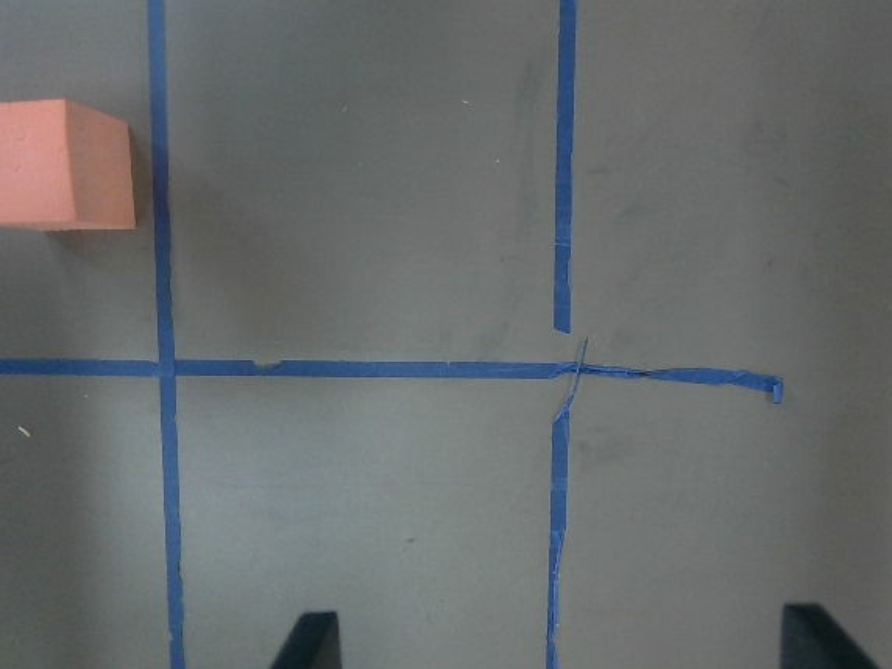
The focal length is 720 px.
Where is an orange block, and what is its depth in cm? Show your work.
Pixel: (64, 150)
Opposite edges: (67, 100), (67, 228)
Span in pixels = 228 - 100 = 128 px
Real span ~ 6.6 cm
Depth = focal length * real span / span in pixels = 720 * 6.6 / 128 = 37.1 cm
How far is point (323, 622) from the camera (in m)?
0.140
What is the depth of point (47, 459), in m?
0.456
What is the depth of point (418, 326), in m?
0.443
